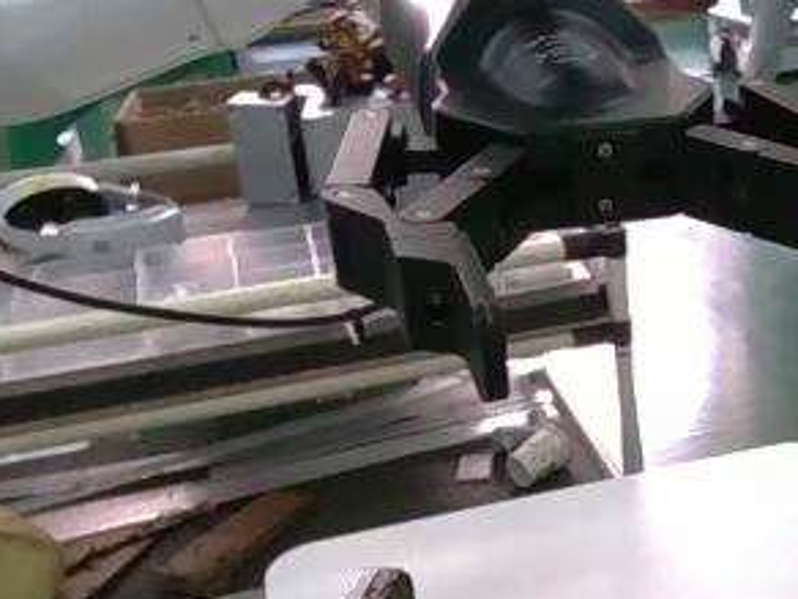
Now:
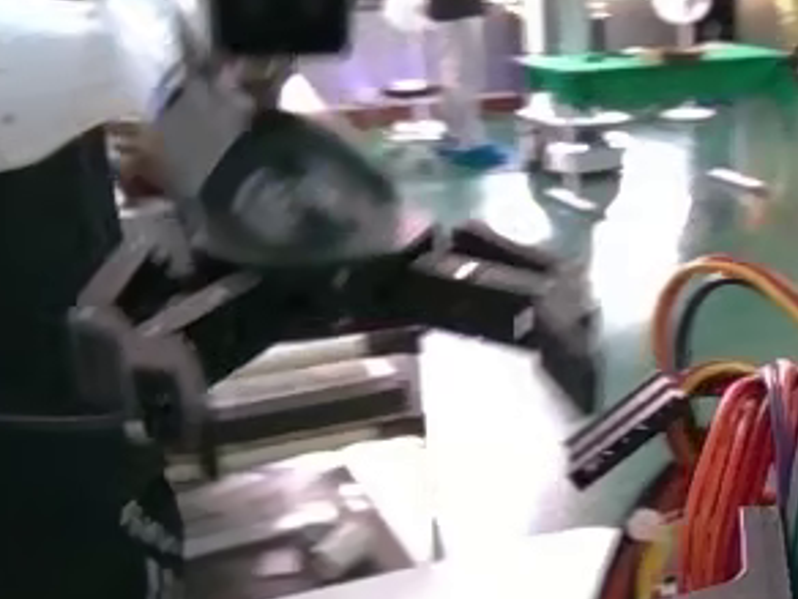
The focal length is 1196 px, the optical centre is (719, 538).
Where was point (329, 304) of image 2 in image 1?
[588, 187]
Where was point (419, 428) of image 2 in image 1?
[622, 334]
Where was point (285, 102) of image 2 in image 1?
out of view
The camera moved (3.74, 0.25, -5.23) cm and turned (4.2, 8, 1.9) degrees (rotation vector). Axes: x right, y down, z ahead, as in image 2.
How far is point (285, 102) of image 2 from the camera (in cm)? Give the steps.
Same point in image 1: out of view, so can't triangulate
Depth ≈ 39.0 cm
